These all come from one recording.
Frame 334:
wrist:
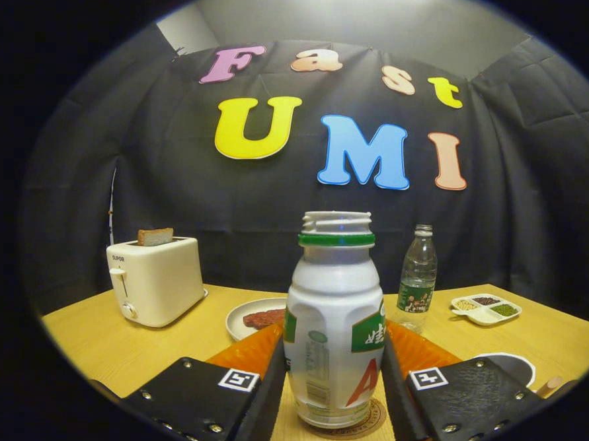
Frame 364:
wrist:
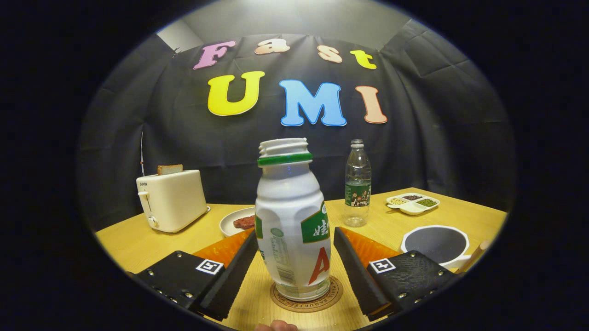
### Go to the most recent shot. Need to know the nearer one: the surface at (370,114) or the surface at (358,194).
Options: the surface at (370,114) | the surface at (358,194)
the surface at (358,194)

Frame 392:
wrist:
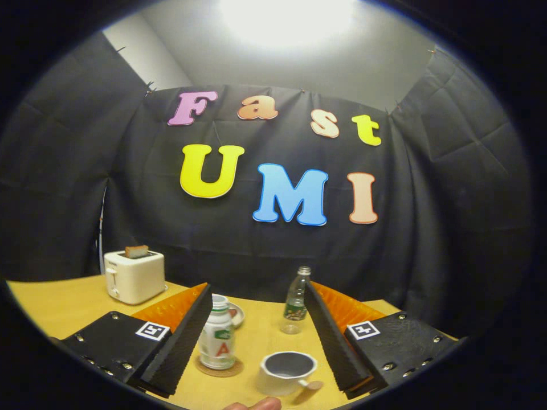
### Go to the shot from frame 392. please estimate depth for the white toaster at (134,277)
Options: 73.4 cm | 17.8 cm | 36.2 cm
36.2 cm

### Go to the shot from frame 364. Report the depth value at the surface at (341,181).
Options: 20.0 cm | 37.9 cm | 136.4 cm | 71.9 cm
71.9 cm

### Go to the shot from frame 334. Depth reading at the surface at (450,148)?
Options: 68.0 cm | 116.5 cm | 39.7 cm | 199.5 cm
68.0 cm

